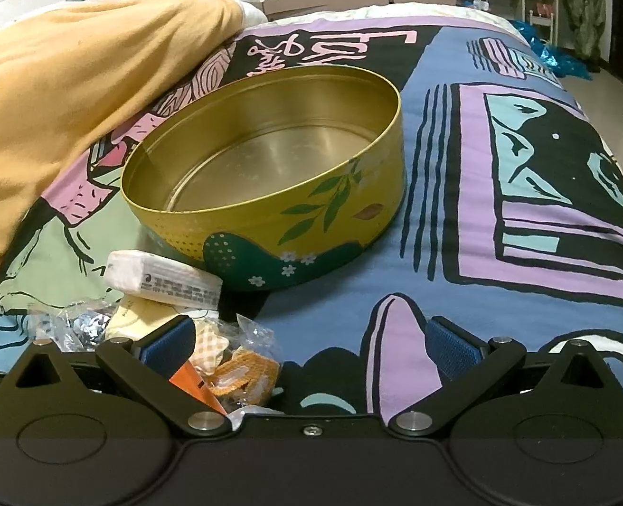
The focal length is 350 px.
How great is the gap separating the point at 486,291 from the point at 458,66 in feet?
1.361

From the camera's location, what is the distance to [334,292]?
0.258 metres

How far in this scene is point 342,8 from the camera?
177.2 centimetres

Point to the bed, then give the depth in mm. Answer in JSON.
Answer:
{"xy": [528, 219], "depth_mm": 256}

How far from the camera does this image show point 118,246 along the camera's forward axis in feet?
1.139

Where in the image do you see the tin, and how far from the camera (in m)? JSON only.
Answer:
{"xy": [267, 219], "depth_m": 0.223}

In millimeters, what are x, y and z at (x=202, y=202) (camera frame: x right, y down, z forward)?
(-120, -54, 372)

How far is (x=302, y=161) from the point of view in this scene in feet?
1.267

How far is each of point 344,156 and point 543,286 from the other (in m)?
0.244

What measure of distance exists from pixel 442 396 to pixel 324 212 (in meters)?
0.180

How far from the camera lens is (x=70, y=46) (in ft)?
1.437

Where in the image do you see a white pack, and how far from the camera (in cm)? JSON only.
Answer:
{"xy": [163, 277], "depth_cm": 21.5}

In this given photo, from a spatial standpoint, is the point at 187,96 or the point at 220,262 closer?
the point at 220,262

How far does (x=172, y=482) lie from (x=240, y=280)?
0.224 metres

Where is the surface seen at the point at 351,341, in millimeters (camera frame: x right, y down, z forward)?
(25, 57, 223)

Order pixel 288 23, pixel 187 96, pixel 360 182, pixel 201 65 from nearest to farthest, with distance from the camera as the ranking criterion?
pixel 360 182 → pixel 187 96 → pixel 201 65 → pixel 288 23

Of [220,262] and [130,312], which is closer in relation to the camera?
[130,312]

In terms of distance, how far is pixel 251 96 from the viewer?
0.406 meters

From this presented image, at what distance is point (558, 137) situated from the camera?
0.315 meters

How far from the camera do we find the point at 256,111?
0.419 meters

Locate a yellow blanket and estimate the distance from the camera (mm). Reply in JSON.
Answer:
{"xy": [53, 124], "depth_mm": 449}
